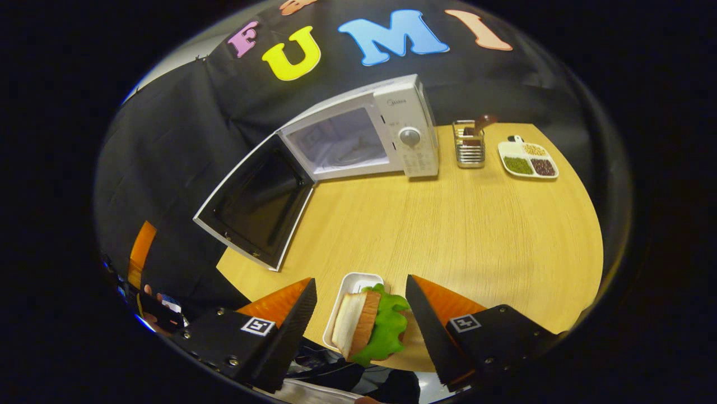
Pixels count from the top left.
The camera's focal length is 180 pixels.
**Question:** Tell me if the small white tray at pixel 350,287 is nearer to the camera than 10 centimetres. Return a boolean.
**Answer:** False

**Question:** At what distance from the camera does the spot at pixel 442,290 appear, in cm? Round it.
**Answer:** Close to 11 centimetres.

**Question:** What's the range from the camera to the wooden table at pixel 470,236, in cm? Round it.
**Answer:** I'd estimate 26 centimetres.

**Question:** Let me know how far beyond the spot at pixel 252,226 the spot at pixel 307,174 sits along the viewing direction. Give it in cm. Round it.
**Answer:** About 19 centimetres further away.

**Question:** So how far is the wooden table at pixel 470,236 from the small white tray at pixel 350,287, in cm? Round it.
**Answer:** Close to 21 centimetres.

